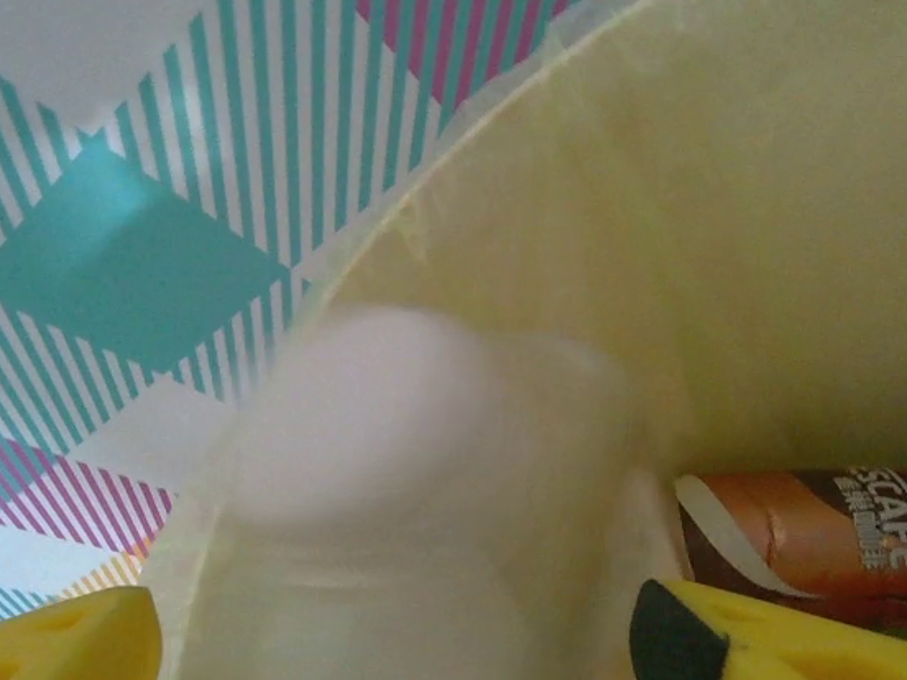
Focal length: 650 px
Q1. Is the gripper to the left of the brown-label bottle seen at (804, 544) in the image?
A1. yep

Q2. What's the fingertip-to-target distance if the target is the pale bottle seen at (393, 470)? Tell me briefly.
A2. The pale bottle seen at (393, 470) sits 6.8 centimetres from the gripper's fingertips.

